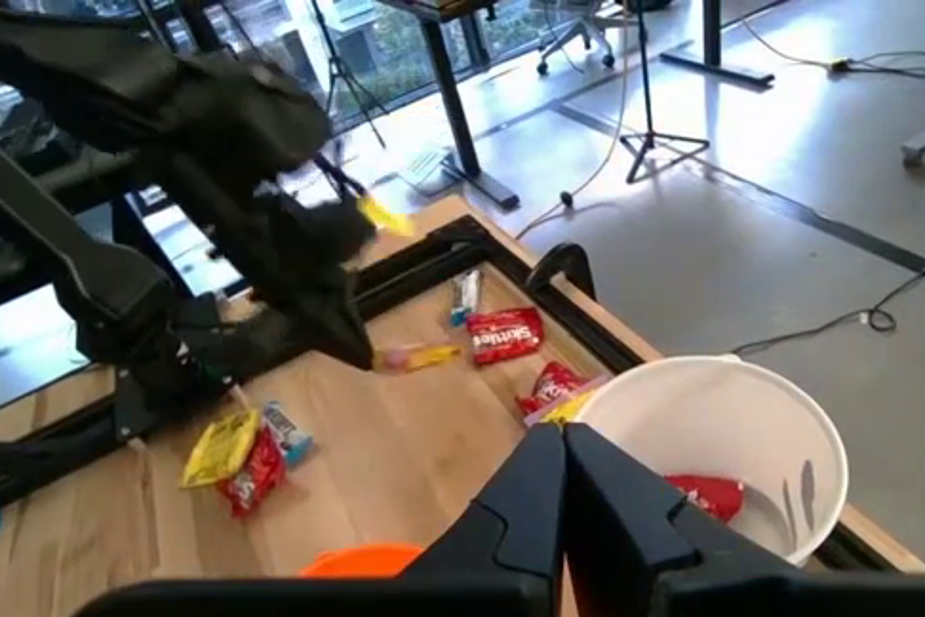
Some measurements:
Prompt: If a robot told to pick up whichever of the yellow candy at pixel (223, 446) or the red candy at pixel (507, 332) is on the right grabbed the wrong one, which did it grab?
Response: the yellow candy

Prompt: If a sheet were pulled sideways across the picture so it covered the yellow candy at pixel (223, 446) before the red candy at pixel (507, 332), which side would it come from, left or right?
Response: left

